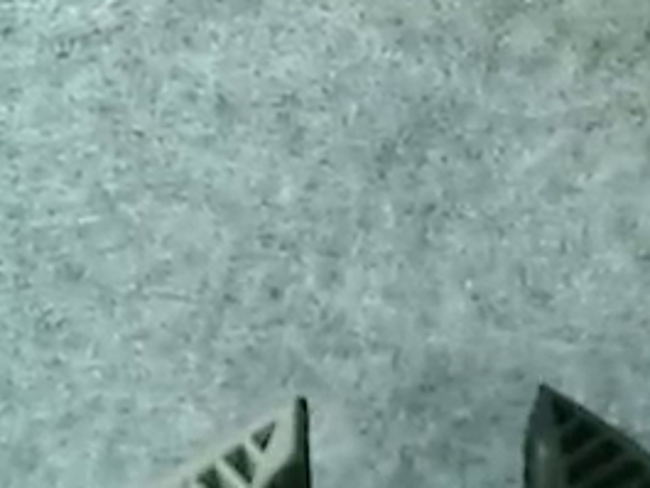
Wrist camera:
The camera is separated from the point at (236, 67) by 17.4cm.
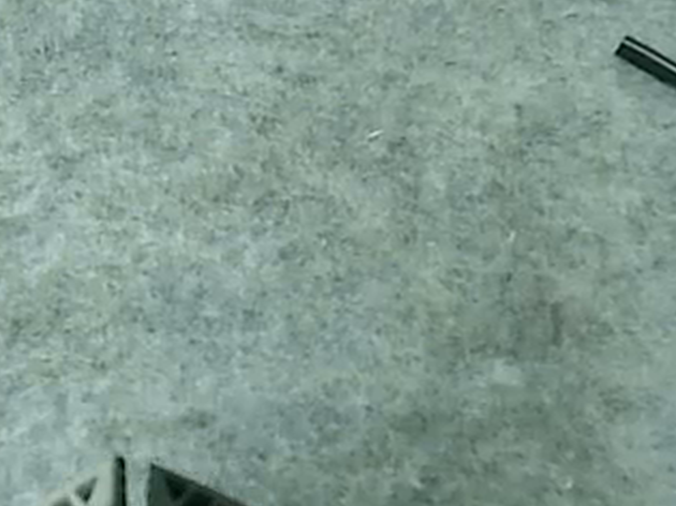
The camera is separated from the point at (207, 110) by 20.8cm.
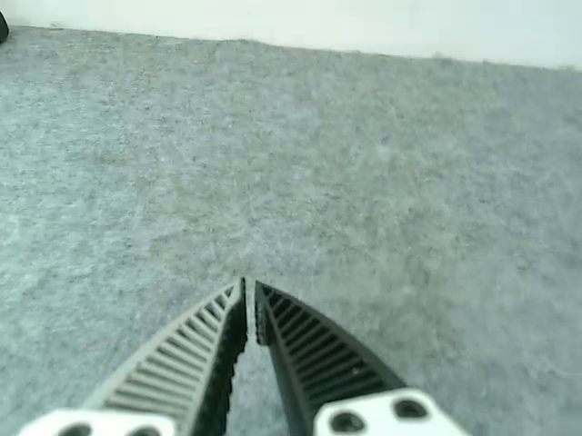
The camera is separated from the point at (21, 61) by 36.2cm.
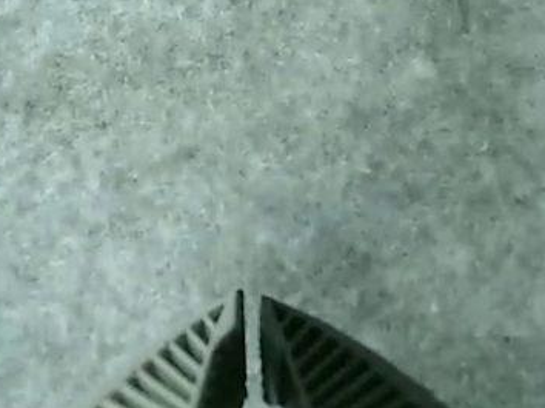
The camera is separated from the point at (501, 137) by 15.3cm.
